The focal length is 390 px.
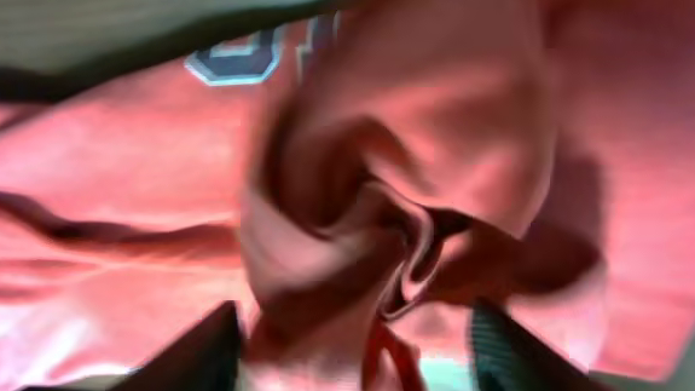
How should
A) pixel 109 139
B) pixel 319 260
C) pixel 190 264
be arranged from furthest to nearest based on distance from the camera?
pixel 190 264 → pixel 109 139 → pixel 319 260

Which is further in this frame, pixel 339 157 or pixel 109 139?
pixel 109 139

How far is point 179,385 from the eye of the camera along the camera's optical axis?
6.3 cm

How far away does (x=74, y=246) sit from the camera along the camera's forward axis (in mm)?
170

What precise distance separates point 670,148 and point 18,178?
0.23m

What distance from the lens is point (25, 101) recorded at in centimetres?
15.9

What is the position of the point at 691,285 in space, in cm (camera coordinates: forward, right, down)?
(14.2, 12.7, 3.3)

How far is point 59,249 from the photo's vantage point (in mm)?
172

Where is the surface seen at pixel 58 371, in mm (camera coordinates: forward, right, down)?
(279, -203, 123)

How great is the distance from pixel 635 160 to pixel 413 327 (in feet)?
0.28

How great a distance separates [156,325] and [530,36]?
0.769 feet

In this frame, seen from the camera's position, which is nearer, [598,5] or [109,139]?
[598,5]

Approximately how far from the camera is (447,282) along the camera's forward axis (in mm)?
127

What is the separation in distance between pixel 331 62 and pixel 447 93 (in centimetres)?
3.3

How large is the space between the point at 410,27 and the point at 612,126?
0.224 ft

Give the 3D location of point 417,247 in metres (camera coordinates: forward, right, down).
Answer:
(0.121, 0.022, 0.016)

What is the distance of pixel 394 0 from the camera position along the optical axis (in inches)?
4.04

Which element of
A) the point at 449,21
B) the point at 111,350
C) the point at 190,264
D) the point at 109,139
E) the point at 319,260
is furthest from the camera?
the point at 111,350

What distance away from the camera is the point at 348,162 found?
4.51 inches

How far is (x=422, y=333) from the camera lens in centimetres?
12.8

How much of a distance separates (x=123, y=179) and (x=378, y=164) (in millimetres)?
99

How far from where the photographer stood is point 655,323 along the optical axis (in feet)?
0.51

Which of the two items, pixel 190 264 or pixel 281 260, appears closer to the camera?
pixel 281 260
